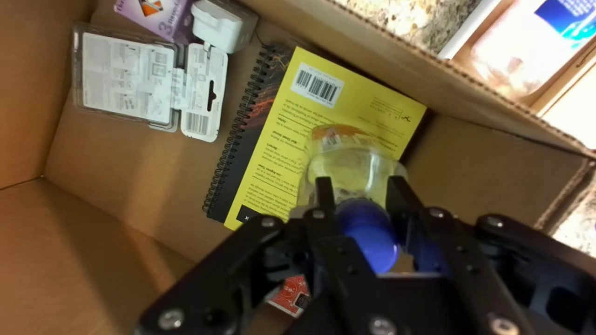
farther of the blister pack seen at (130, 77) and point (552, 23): the blister pack seen at (130, 77)
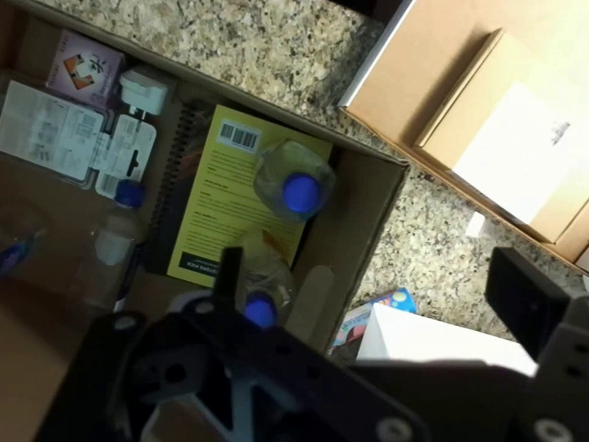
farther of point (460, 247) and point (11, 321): point (460, 247)
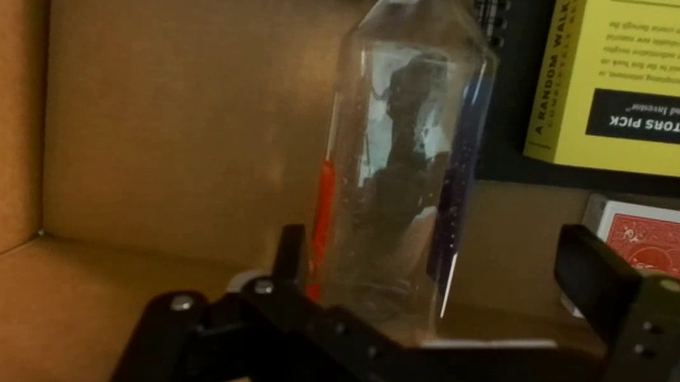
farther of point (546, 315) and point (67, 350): point (546, 315)
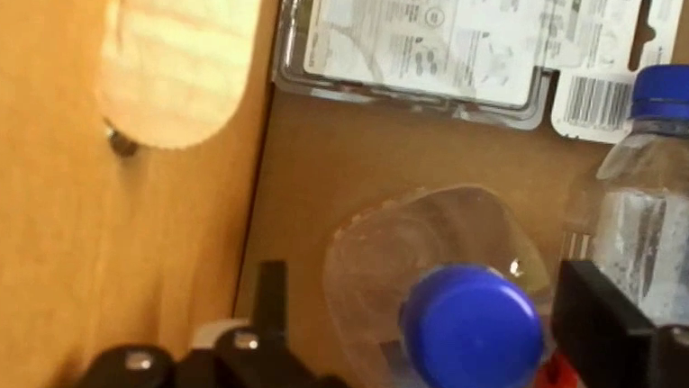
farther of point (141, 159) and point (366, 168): point (366, 168)
